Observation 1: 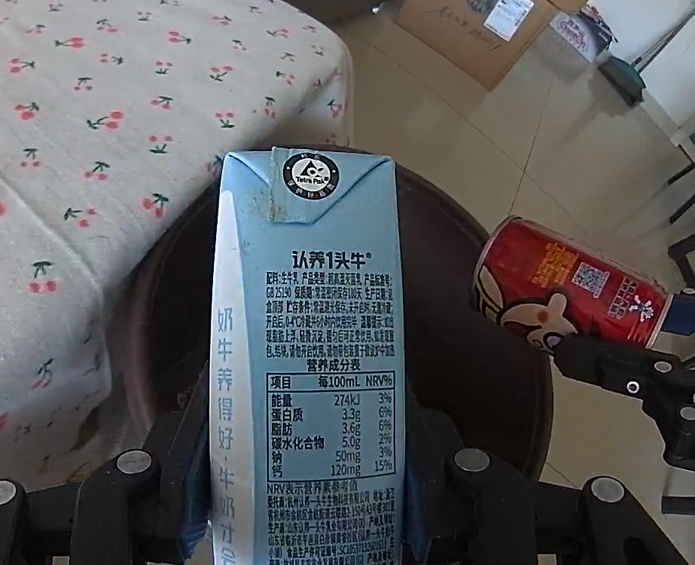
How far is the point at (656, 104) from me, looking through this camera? The image puts the point at (656, 104) at a depth of 2055 mm.
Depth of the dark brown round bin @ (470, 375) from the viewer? The dark brown round bin @ (470, 375) has a depth from the camera of 351 mm.
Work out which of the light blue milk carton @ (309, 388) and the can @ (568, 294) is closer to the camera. Looking at the light blue milk carton @ (309, 388) and the can @ (568, 294), what sits nearer the lens is the light blue milk carton.
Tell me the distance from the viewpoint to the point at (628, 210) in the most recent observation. The depth at the point at (628, 210) in the most recent observation is 1229 mm.
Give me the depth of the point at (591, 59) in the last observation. The point at (591, 59) in the last observation appears at a camera distance of 1964 mm.
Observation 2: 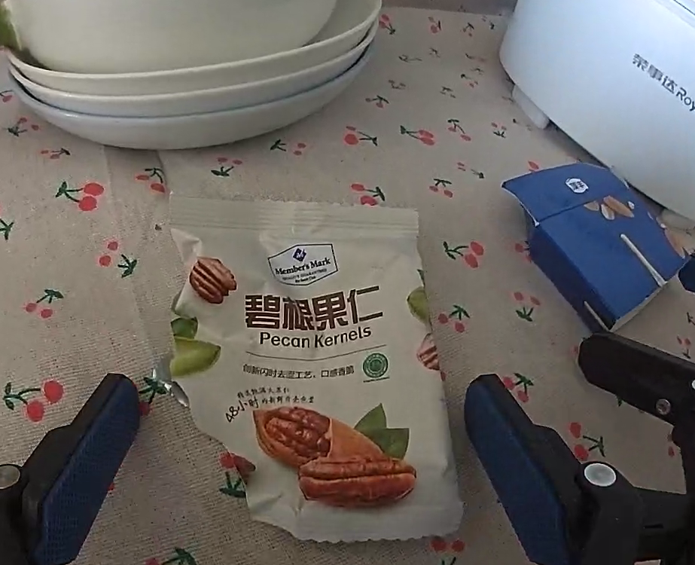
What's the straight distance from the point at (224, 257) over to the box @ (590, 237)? As the crow flies, the point at (224, 257) to the box @ (590, 237) is 134 mm.
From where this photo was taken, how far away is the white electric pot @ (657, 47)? From where the picture was taken, the white electric pot @ (657, 47) is about 172 mm away.
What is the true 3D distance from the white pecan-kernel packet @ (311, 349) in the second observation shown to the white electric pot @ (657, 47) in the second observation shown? The estimated distance from the white electric pot @ (657, 47) in the second observation shown to the white pecan-kernel packet @ (311, 349) in the second observation shown is 220 mm.
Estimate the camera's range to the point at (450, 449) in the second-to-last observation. By my estimate, the point at (450, 449) in the second-to-last observation is 86 mm from the camera.
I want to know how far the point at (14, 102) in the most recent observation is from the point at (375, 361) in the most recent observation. The point at (14, 102) in the most recent observation and the point at (375, 361) in the most recent observation sit about 188 mm from each other.
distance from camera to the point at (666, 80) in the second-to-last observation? From where the picture was taken, the point at (666, 80) in the second-to-last observation is about 1935 mm away.
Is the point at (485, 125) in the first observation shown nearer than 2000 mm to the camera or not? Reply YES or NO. YES.
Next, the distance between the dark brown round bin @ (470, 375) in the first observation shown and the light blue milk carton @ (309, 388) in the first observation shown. The distance from the dark brown round bin @ (470, 375) in the first observation shown to the light blue milk carton @ (309, 388) in the first observation shown is 293 mm.
